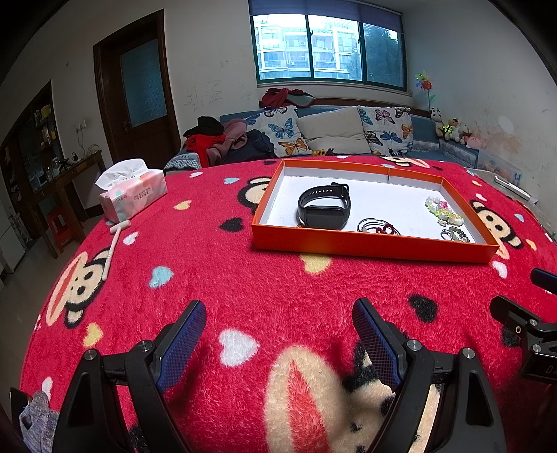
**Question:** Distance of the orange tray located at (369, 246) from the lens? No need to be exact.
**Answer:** That's 192 mm.

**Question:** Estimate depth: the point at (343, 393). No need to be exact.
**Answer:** About 108 mm from the camera.

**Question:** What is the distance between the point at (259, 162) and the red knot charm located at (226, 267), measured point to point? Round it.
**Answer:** This photo doesn't show any red knot charm.

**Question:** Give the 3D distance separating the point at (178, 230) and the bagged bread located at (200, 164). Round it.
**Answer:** This image doesn't seem to have a bagged bread in it.

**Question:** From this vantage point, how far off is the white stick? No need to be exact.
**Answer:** Its depth is about 248 mm.

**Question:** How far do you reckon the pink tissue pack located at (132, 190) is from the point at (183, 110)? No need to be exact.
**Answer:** Roughly 1818 mm in a straight line.

